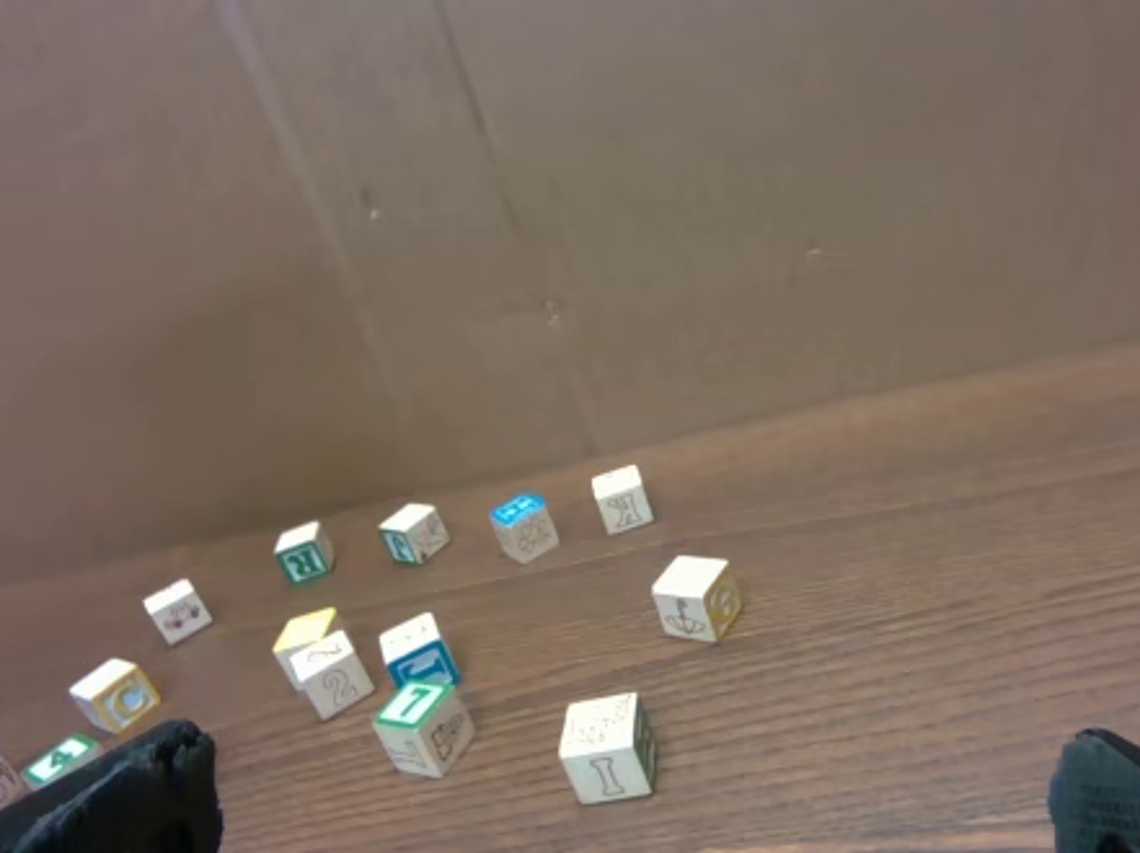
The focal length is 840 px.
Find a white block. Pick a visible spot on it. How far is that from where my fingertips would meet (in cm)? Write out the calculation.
Where the fingertips would meet: at (653, 770), depth ≈ 9.5 cm
White block: at (606, 745), depth ≈ 32.6 cm
Forward = object depth − fingertip depth = 32.6 − 9.5 = 23.1 cm
Right of the fingertips ≈ -1.9 cm
Down from the fingertips ≈ 7.6 cm
Total distance = √(forward² + right² + down²) = √(23.1² + (-1.9)² + 7.6²) = 24.4 cm
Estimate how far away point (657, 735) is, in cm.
36.6
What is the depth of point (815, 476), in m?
0.533
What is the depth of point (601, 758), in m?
0.327
